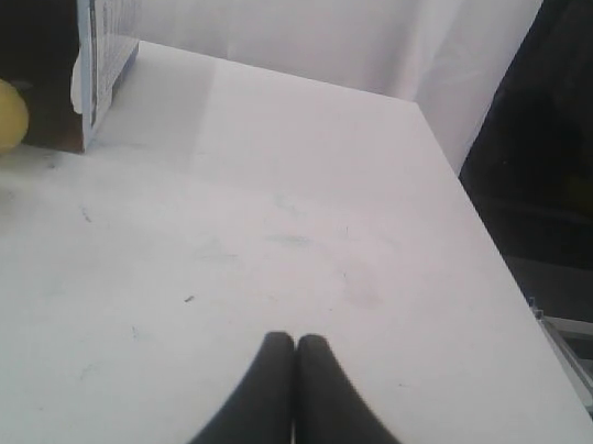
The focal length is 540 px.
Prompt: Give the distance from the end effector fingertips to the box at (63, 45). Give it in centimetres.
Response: 36cm.

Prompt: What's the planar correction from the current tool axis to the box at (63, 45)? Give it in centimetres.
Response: Left: 16cm, up: 6cm.

